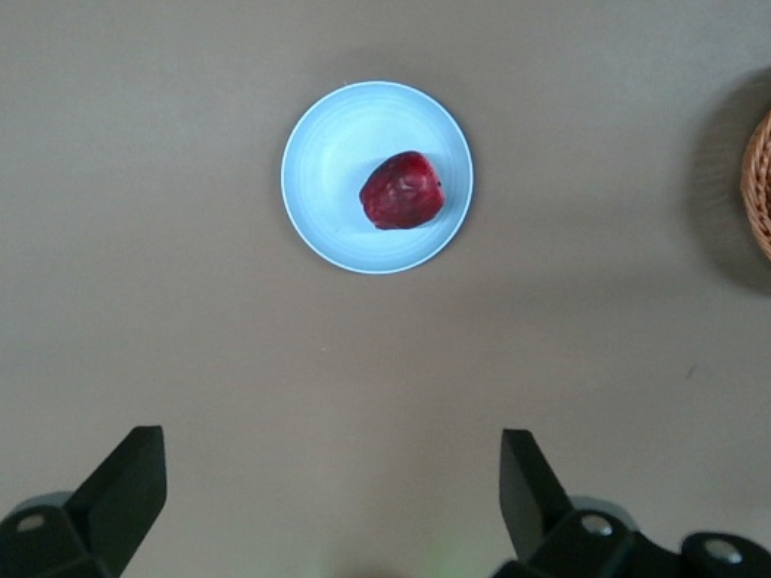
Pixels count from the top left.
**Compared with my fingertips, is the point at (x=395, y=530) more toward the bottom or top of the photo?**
bottom

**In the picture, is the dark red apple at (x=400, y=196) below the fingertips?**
no

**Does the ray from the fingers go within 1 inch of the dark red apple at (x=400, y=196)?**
no

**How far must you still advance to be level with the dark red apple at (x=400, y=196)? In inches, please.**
15.9 inches

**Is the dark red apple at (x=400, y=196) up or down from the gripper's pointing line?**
up

